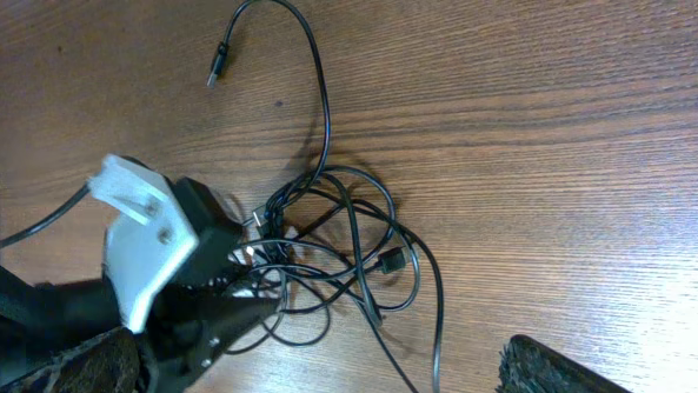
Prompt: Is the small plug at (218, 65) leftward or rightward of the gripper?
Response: Left

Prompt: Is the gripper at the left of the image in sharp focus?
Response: No, much of the gripper at the left appears blurred.

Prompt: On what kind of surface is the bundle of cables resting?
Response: The bundle of cables is resting on a brown surface with a wood-grain appearance.

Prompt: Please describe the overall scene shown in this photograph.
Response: A tangle of thin black cables lies on a brown surface with a wood-grain pattern. A gripper with black and light grey parts extends into view from the left, close to the tangle. Another dark object is partly visible at the lower right edge.

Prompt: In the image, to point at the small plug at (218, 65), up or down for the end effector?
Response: Up

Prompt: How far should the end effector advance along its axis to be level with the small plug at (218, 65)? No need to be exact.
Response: Approximately 0.24 m

